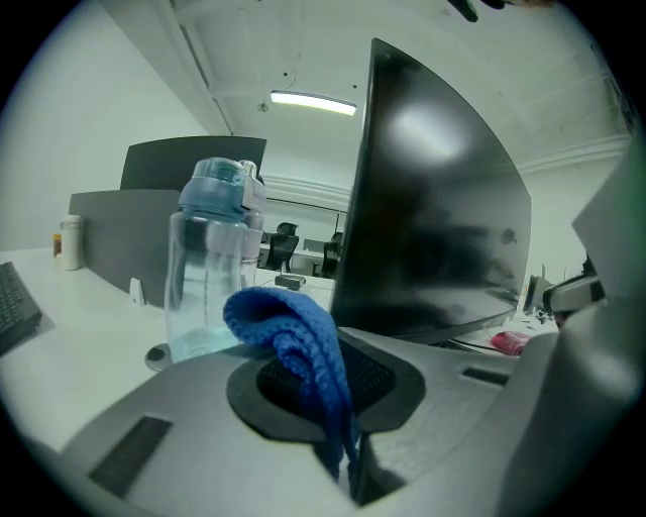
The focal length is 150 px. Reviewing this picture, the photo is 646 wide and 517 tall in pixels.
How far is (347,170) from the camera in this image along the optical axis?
9.979ft

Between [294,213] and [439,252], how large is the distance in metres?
3.401

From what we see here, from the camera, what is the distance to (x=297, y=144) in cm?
281.0

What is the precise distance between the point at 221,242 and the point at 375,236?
0.138 m

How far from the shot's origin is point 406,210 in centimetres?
11.9

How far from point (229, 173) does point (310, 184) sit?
9.399 feet

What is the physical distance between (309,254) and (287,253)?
0.768 meters

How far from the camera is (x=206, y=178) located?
109 millimetres

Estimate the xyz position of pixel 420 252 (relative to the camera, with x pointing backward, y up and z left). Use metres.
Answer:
(-0.128, 0.003, -0.092)

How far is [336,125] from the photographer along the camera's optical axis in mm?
2352

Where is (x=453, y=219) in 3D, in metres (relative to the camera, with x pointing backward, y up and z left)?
(-0.130, 0.039, -0.140)

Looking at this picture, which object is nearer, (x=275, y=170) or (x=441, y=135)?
(x=441, y=135)

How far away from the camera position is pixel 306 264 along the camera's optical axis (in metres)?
2.955

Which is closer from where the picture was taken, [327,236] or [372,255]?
[372,255]

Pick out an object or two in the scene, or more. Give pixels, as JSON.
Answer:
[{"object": "blue knitted cloth", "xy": [292, 337]}]

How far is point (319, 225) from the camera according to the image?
3.419 metres

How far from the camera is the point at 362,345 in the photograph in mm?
78

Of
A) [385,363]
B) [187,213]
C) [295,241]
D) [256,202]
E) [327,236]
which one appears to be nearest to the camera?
[385,363]
